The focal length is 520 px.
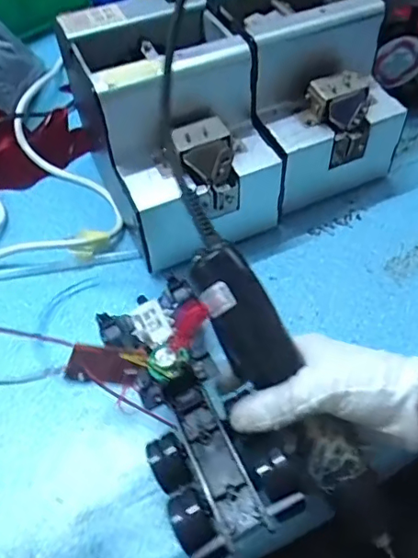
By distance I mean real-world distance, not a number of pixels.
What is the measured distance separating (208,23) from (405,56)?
0.723 ft

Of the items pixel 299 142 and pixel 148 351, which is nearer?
pixel 148 351

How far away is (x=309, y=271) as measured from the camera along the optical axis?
1.448ft

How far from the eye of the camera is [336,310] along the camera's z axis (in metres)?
0.42

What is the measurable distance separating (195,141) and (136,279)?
12.9 centimetres

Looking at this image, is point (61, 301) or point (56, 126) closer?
point (61, 301)

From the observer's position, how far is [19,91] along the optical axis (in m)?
0.54

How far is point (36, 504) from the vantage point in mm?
338

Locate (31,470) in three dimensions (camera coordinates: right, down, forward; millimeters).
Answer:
(-118, 128, 350)

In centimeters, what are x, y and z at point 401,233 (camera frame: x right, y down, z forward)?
(17.4, -4.1, 46.2)

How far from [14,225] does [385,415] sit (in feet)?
1.19

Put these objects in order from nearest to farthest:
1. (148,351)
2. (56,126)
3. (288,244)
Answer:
1. (148,351)
2. (288,244)
3. (56,126)

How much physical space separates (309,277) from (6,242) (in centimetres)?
27.3

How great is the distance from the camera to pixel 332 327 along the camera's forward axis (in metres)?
0.41

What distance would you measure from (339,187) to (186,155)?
164 mm

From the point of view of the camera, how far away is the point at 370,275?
43.8cm

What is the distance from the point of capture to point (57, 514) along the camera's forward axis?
1.098ft

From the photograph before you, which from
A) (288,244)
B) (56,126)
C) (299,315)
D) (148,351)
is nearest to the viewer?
(148,351)

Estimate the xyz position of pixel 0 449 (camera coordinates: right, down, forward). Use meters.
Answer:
(-0.141, 0.115, 0.357)

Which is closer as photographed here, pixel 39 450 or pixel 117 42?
pixel 39 450

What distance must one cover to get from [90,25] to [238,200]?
7.08 inches

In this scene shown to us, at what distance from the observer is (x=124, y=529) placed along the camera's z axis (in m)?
0.33

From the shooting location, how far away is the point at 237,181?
40.2 cm
